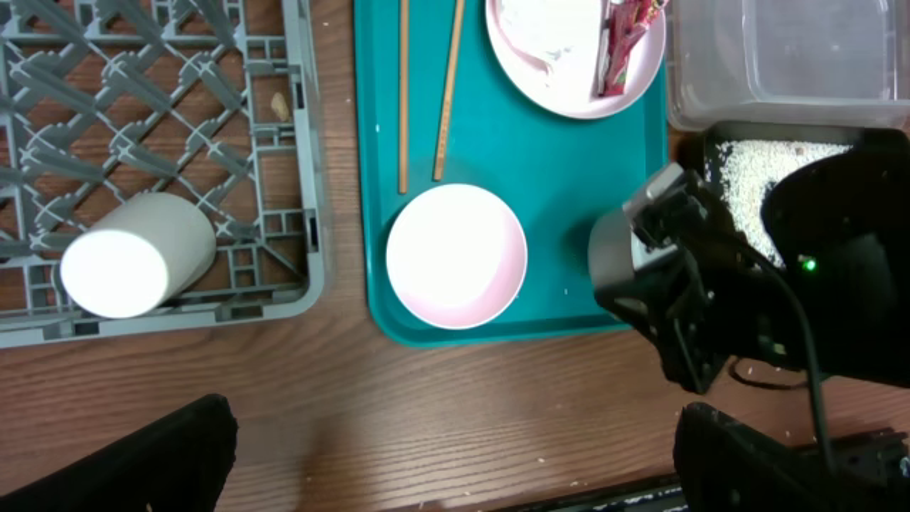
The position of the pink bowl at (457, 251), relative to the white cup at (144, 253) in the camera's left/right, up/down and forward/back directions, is 186 mm to the right, 3 mm up and 140 mm forward.
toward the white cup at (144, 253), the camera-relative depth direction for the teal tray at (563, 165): closer
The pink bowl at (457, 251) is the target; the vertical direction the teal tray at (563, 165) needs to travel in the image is down.
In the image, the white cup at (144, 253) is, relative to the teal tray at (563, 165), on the left.
